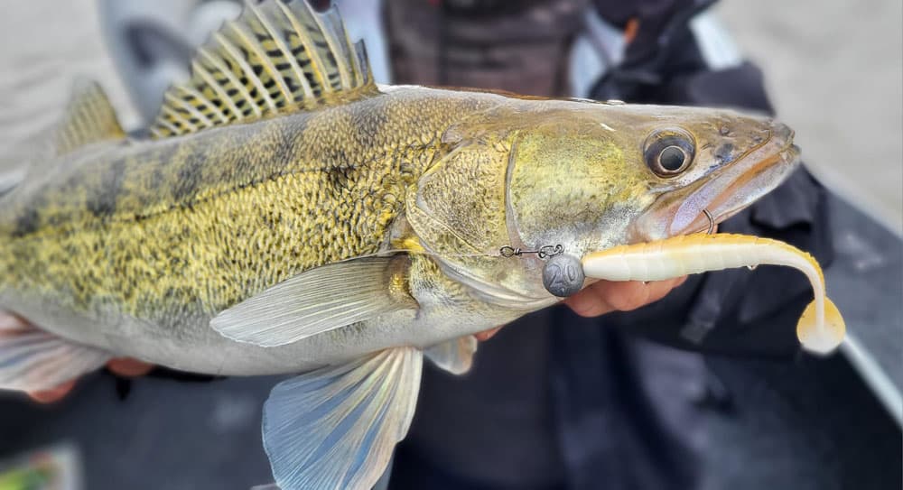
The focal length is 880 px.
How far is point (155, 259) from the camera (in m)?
0.434
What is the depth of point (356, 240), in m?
0.390
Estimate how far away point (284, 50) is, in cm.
42.6
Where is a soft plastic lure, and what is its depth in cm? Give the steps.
Pixel: (718, 258)
Edges: (584, 256), (839, 310)
Size in the image = √((839 − 584)² + (310 − 256)²) = 261 px
Actual size ≈ 9.6 cm
Distance from the camera = focal length × actual size ÷ size in the image = 880 × 9.6 ÷ 261 = 32.4 cm
